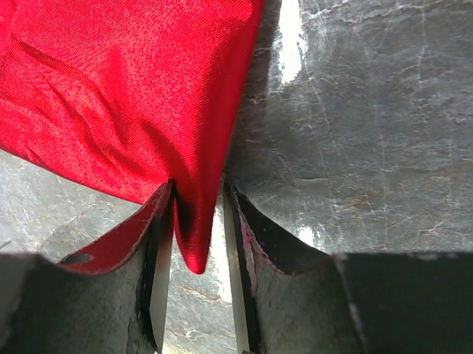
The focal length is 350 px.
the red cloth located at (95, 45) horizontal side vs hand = left
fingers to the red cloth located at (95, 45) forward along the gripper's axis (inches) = 1.9
